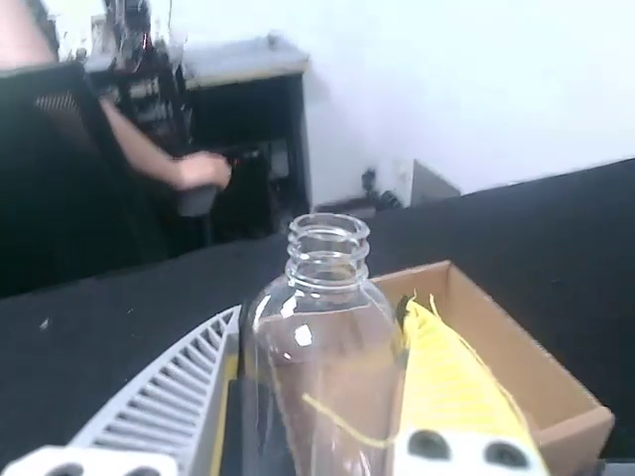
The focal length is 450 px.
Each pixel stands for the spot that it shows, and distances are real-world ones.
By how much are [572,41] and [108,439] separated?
3.038 feet

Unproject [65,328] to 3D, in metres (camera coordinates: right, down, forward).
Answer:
(-0.225, 0.091, 0.424)

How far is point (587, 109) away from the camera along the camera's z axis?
778 millimetres

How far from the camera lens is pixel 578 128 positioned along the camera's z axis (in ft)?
2.65

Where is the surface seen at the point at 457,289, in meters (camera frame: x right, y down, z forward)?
(0.112, 0.042, 0.332)

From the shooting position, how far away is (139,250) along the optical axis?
70.1cm

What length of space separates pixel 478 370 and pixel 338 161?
1668 mm

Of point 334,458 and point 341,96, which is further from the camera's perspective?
point 341,96

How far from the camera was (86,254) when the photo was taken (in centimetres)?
68.0

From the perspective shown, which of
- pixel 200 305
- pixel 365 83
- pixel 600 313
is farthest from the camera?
pixel 365 83

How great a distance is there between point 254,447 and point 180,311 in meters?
0.33

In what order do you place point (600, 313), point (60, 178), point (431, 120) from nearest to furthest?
point (600, 313)
point (60, 178)
point (431, 120)

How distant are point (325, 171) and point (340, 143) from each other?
0.404 feet

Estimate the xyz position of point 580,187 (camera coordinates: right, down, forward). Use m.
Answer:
(0.334, -0.053, 0.550)

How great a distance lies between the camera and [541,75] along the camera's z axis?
33.93 inches

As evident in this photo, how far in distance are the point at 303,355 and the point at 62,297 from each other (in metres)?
0.45

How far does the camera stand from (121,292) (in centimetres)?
46.8

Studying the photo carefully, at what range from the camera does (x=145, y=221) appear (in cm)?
67.5

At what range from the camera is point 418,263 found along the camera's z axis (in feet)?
1.49

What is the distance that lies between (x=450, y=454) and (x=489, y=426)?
0.01 meters

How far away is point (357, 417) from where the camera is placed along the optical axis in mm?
106

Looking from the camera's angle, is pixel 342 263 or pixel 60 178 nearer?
pixel 342 263

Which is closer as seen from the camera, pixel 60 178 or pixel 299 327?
pixel 299 327
